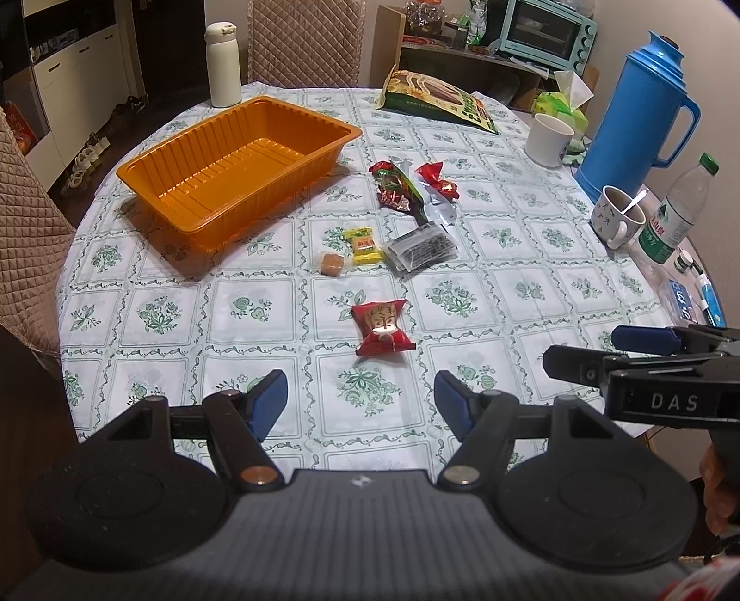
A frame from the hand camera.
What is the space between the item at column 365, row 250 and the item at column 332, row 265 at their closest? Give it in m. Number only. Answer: 0.013
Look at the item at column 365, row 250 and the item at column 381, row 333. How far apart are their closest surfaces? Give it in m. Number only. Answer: 0.064
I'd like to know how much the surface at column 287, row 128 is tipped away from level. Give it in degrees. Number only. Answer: 76
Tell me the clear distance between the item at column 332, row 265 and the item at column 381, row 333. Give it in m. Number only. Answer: 0.048
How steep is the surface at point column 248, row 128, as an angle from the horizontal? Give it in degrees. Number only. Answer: 76
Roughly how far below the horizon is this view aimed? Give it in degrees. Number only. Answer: 54
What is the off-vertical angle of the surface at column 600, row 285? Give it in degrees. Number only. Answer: 90
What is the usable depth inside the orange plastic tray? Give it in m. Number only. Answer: 0.064
